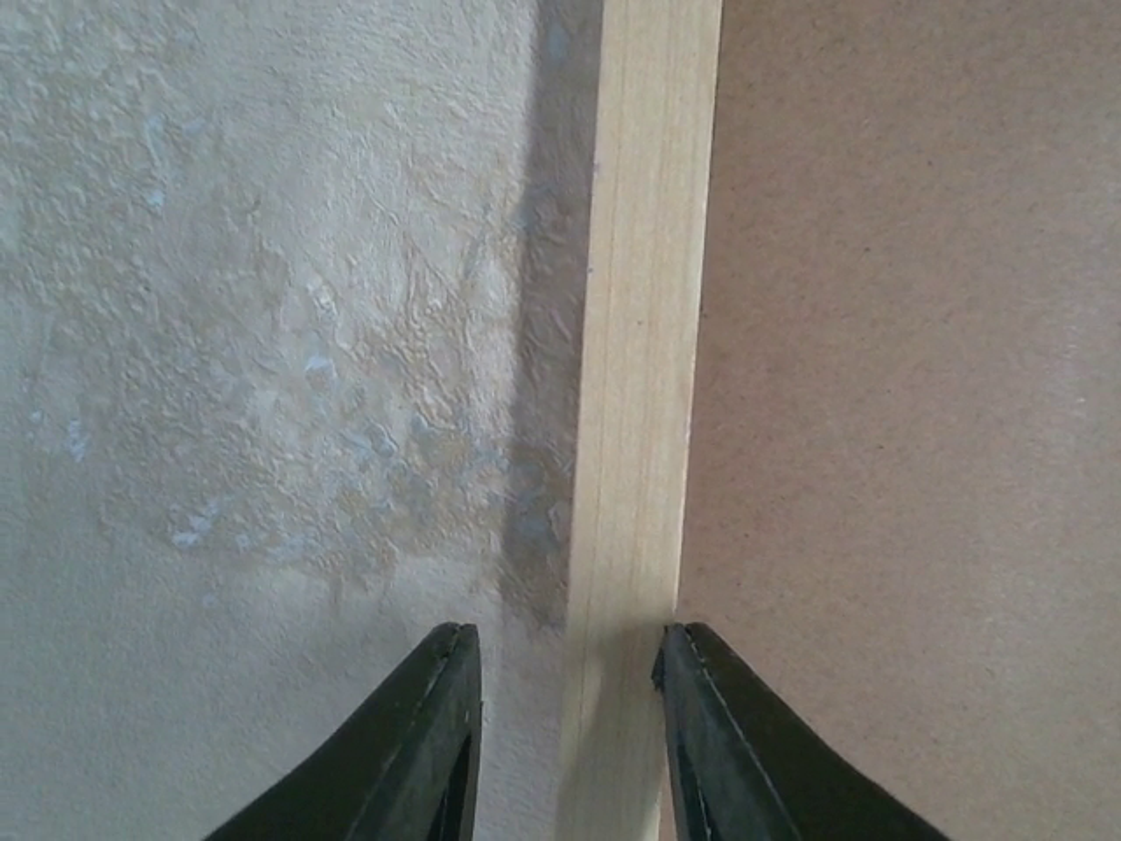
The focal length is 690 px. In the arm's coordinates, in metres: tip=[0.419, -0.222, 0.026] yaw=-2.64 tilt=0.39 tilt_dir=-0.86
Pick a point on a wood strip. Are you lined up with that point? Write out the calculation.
Wood strip: at (659, 42)
Where the gripper would land: (574, 655)
Offset right in the picture ≈ 0.012 m
Offset up in the picture ≈ 0.085 m
Picture right, in the arm's axes = (cos(yaw), sin(yaw)) = (cos(-2.64), sin(-2.64)) = (-0.877, -0.481)
Picture up, in the arm's axes = (-sin(yaw), cos(yaw)) = (0.481, -0.877)
Move = offset right × picture right + offset up × picture up = 0.012 × (-0.877, -0.481) + 0.085 × (0.481, -0.877) = (0.030, -0.080) m
New position = tip + move = (0.419, -0.222) + (0.030, -0.080) = (0.449, -0.302) m
Distance to move = √(0.030² + (-0.080)²) = 0.085 m
Lined up (within 0.02 m)? 0.085 ≥ 0.02, so no
